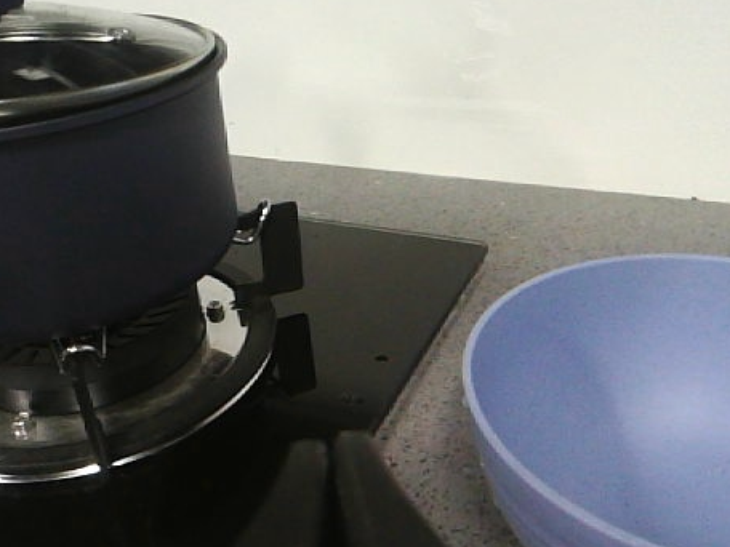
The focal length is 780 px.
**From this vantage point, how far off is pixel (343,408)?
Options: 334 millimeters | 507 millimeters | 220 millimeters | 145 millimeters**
334 millimeters

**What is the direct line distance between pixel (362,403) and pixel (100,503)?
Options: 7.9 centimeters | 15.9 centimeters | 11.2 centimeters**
11.2 centimeters

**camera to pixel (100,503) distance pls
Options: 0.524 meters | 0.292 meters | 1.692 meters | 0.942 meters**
0.292 meters

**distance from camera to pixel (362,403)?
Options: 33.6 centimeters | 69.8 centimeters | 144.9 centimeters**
33.6 centimeters

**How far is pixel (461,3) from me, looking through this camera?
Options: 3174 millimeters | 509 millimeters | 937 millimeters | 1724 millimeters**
509 millimeters

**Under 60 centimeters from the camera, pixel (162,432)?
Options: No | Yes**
Yes

